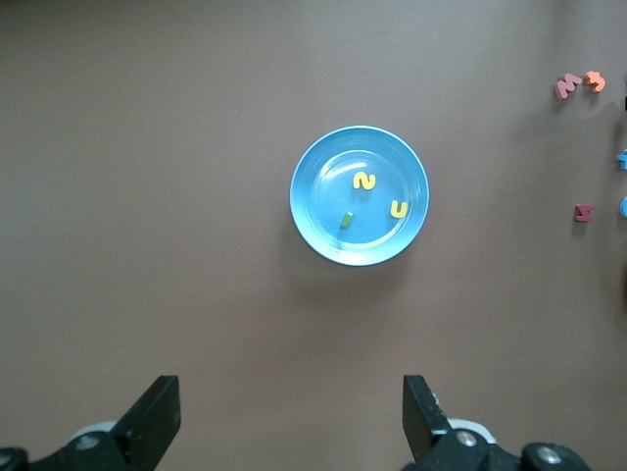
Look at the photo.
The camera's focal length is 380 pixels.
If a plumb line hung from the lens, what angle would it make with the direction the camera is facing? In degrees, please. Approx. 5 degrees.
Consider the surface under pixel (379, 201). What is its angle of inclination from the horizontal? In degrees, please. Approx. 1 degree.
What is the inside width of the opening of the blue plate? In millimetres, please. Approx. 184 millimeters.
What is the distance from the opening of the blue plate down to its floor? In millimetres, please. Approx. 20 millimeters.
